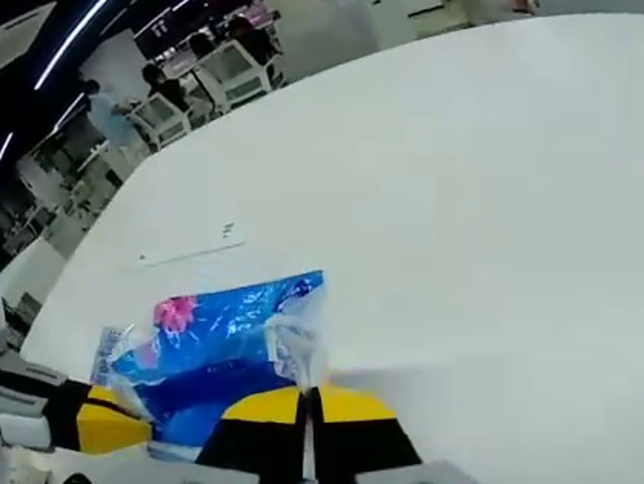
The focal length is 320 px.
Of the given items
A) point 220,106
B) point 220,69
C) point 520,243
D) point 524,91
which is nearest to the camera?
point 520,243

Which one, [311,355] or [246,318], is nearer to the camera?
[311,355]

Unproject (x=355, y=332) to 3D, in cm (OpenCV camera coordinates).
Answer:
(2.6, 6.8, 23.7)

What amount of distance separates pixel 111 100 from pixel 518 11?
12.964 feet

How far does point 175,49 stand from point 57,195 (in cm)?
324.8

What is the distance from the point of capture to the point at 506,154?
0.291 m

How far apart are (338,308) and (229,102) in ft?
8.760

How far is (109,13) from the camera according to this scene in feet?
10.532

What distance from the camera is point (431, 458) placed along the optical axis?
5.95 inches

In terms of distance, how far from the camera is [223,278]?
1.157ft

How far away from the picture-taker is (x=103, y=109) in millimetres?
2762

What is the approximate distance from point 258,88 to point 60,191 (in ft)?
13.473

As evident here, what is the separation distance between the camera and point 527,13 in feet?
4.785

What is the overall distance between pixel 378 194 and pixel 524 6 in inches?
95.48

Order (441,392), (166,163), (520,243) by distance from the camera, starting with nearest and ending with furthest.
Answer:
(441,392) < (520,243) < (166,163)

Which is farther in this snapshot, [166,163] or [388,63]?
[166,163]

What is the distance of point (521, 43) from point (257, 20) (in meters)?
2.925

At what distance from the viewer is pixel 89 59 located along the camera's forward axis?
3657 mm

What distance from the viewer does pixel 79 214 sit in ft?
12.140

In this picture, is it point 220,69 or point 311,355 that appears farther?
point 220,69

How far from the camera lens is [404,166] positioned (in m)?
0.348

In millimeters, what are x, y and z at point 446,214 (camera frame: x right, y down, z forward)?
(113, -25, 276)

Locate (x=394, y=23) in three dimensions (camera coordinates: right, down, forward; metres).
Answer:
(0.703, -2.015, 2.453)
